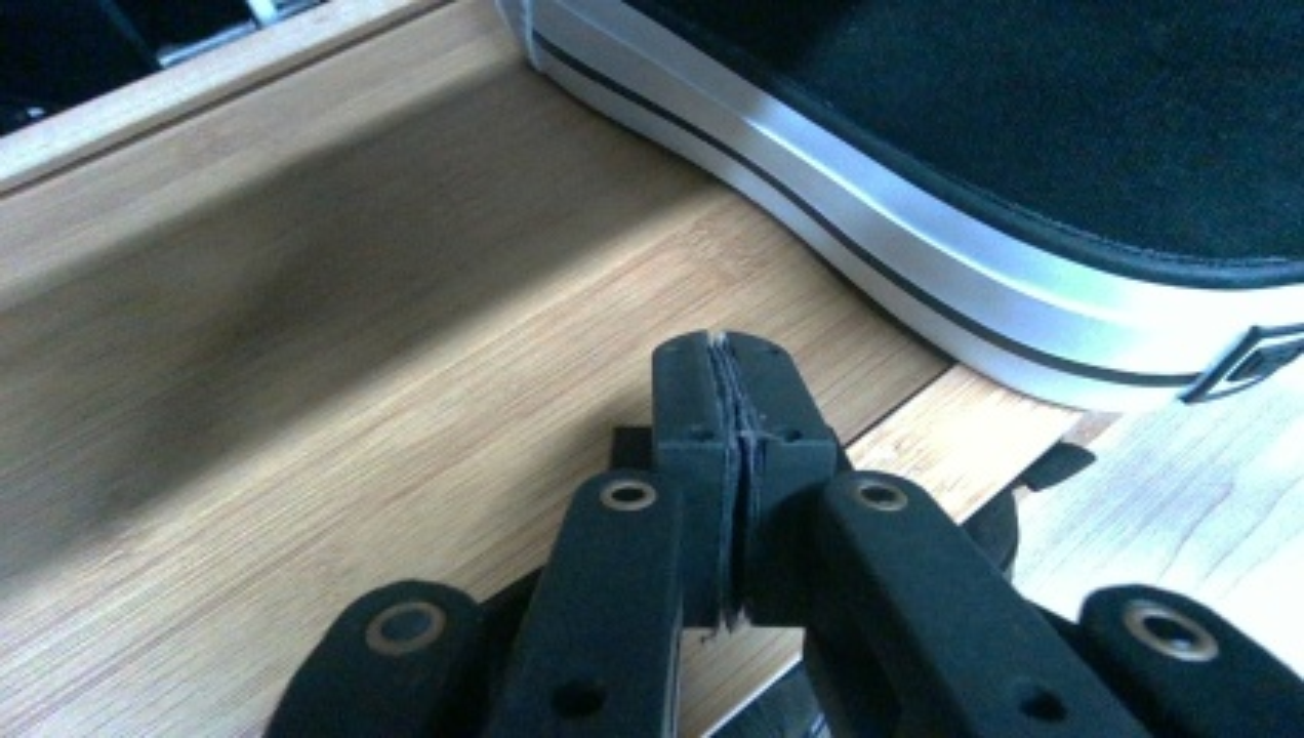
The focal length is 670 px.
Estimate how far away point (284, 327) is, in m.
0.14
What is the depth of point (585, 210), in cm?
15.7
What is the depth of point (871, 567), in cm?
6.2
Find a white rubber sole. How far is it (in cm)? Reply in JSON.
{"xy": [1099, 339], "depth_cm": 10.2}
